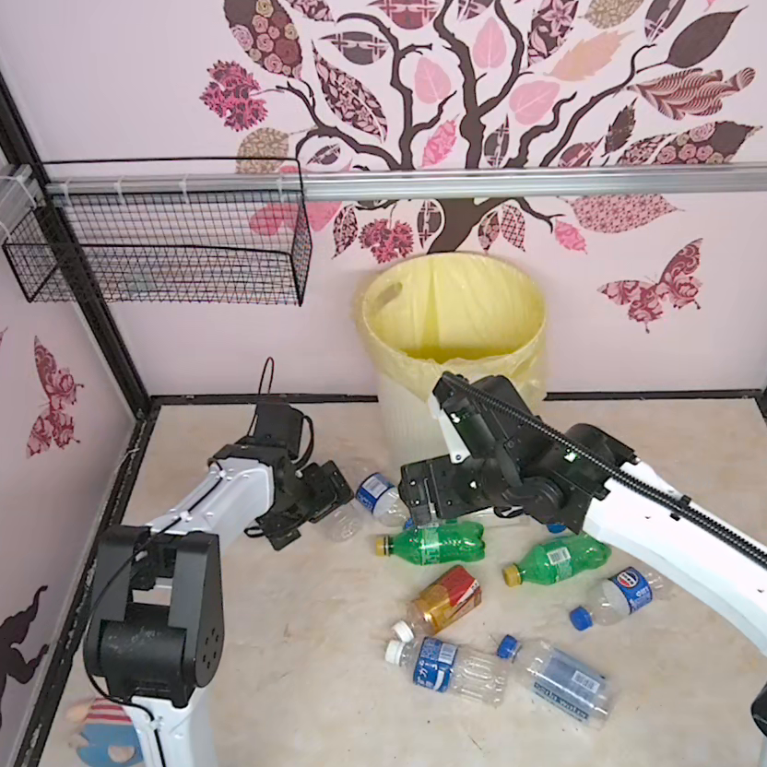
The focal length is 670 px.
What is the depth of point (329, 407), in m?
1.213
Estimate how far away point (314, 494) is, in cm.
90.6
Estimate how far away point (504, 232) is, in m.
1.042
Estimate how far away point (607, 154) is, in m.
0.943
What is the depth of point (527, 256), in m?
1.065
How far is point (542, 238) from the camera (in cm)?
104.7
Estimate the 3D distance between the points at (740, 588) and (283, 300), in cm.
66.0
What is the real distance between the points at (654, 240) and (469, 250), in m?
0.293
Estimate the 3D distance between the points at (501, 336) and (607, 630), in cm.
48.7
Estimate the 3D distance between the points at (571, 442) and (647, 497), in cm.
7.3
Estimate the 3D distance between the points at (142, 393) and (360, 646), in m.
0.641
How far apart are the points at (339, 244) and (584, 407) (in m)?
0.533
